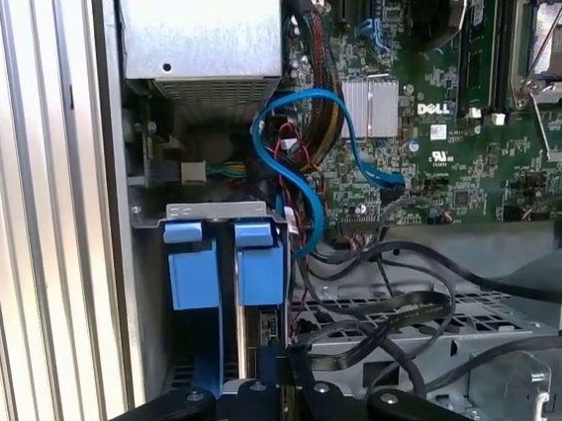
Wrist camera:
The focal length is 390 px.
In relation to the motherboard at (444,124), is the blue carrier bracket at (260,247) right or left in the image?
1. right 2. left
2.
Is the blue carrier bracket thinner than 0.045 m in width?
1. No 2. Yes
2.
The blue carrier bracket stays put; to reach it, must the motherboard at (444,124) move farther from the camera or closer to it?
1. closer 2. farther
1.
Looking at the picture, is the blue carrier bracket down or up from the motherboard at (444,124)? Just say which.
1. up 2. down
2.
